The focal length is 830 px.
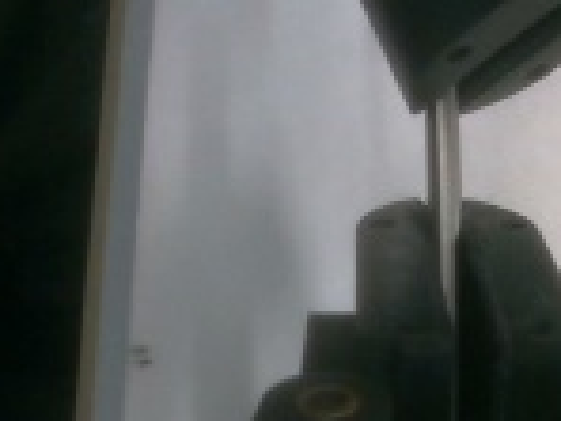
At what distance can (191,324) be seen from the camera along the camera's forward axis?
0.120 metres

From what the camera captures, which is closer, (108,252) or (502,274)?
(502,274)

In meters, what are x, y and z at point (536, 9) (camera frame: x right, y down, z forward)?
(0.025, -0.020, 0.079)

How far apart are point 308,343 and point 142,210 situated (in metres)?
0.048

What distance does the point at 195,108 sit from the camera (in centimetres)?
12.7

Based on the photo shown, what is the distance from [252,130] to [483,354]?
6.4 cm

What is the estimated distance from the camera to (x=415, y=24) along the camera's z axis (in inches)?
2.88

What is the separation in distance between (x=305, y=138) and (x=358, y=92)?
0.014m

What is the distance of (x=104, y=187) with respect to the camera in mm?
123

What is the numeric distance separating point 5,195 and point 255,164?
0.150 feet

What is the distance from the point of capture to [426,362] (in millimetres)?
74

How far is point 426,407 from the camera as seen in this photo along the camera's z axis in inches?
2.92

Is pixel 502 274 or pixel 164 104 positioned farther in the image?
pixel 164 104

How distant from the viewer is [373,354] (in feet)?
0.253

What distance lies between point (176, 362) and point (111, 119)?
0.121 feet

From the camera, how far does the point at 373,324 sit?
0.080 m

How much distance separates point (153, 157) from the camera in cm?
12.3

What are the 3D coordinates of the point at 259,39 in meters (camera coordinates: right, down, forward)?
(-0.003, -0.028, 0.134)

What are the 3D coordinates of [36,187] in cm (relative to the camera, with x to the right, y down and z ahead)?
(-4.1, -0.4, 14.3)

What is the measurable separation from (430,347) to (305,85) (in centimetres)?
7.1
